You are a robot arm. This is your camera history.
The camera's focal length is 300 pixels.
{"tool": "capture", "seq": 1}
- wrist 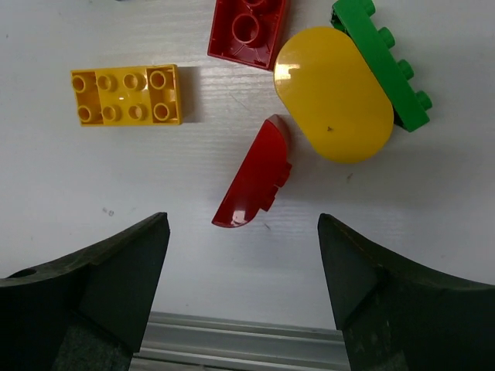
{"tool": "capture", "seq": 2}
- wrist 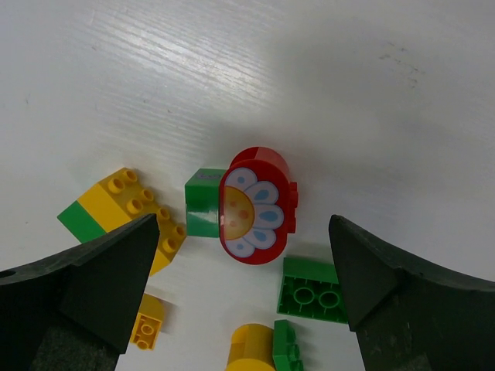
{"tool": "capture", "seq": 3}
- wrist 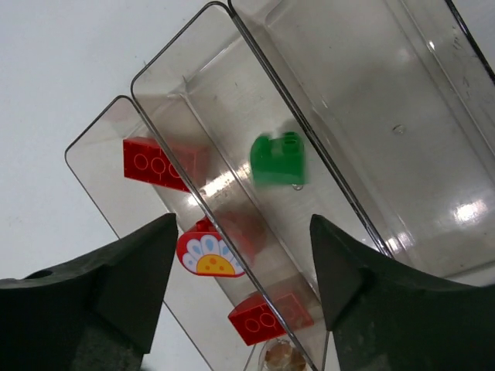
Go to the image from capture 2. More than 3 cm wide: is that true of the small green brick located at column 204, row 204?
No.
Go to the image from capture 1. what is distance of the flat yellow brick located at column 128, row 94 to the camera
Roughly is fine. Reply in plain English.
The scene depth at the flat yellow brick located at column 128, row 94 is 16 cm.
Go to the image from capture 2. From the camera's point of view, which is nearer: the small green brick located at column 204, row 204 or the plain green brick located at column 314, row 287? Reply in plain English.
Of the plain green brick located at column 314, row 287 and the small green brick located at column 204, row 204, the one nearer the lens is the small green brick.
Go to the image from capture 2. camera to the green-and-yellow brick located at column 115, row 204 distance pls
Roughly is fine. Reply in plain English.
The distance between the camera and the green-and-yellow brick located at column 115, row 204 comes out to 17 cm.
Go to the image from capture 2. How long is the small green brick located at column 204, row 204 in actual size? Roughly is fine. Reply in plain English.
Taking its longest dimension, the small green brick located at column 204, row 204 measures about 4 cm.
